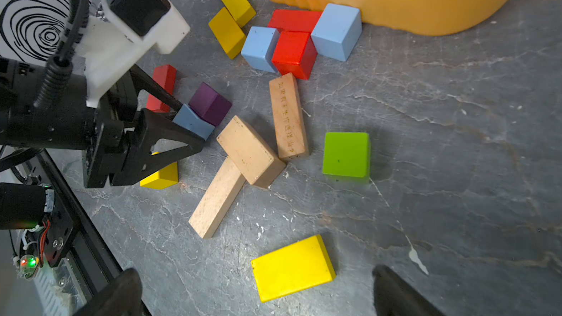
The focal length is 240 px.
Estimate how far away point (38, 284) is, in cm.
35.5
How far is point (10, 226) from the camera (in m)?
0.343
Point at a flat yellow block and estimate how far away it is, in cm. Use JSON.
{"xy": [292, 268], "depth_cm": 18.2}
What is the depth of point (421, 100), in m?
0.182
